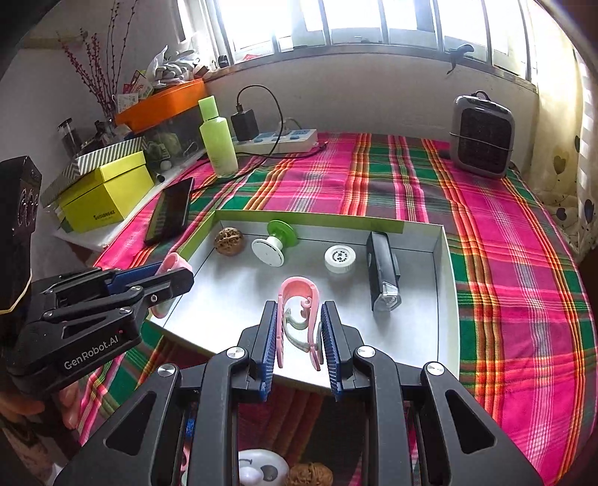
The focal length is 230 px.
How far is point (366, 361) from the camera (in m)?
0.073
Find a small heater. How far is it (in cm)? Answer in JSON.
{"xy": [478, 139], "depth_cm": 24.7}
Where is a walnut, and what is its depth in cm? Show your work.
Pixel: (229, 242)
Edges: (216, 235), (243, 248)
Apparent size = √((243 - 216)² + (248 - 235)²) = 30 px
Actual size ≈ 3.1 cm
Distance = focal length · actual size / apparent size = 230 · 3.1 / 30 = 23.8 cm
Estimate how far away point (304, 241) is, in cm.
23.8
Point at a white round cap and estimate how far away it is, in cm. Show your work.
Pixel: (339, 257)
Edges: (324, 259), (355, 259)
Apparent size = 355 - 324 = 31 px
Actual size ≈ 2.6 cm
Distance = focal length · actual size / apparent size = 230 · 2.6 / 31 = 19.3 cm
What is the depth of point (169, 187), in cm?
38.9
